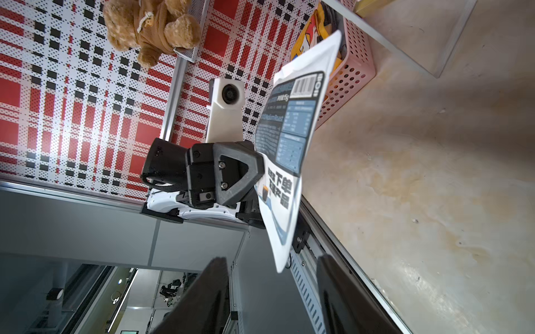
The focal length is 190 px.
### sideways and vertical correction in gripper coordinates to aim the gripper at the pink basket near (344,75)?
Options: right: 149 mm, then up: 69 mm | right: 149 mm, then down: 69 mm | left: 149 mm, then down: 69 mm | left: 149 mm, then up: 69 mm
right: 149 mm, then up: 69 mm

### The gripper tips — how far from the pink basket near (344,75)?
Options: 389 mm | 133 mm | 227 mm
389 mm

